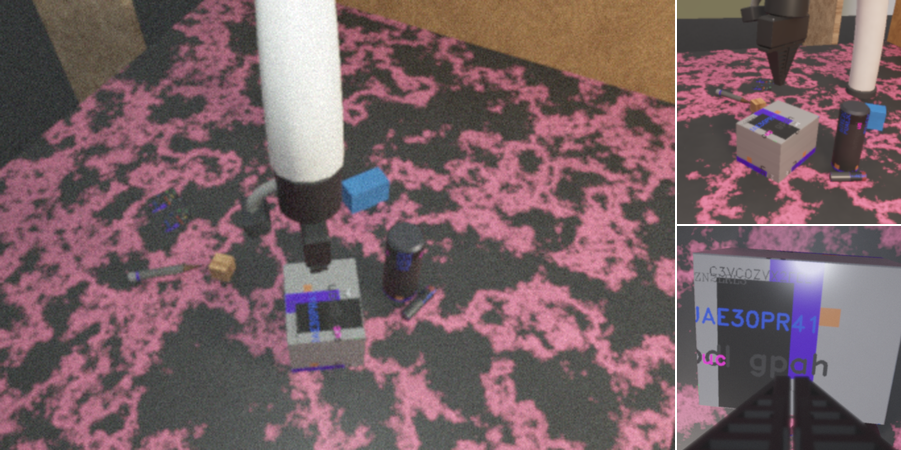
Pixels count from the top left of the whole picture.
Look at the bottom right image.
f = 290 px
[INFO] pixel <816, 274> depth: 16.3 centimeters
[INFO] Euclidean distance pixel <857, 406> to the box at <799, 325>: 6.6 centimeters
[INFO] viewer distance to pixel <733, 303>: 17.2 centimeters
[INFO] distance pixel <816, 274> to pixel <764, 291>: 3.1 centimeters
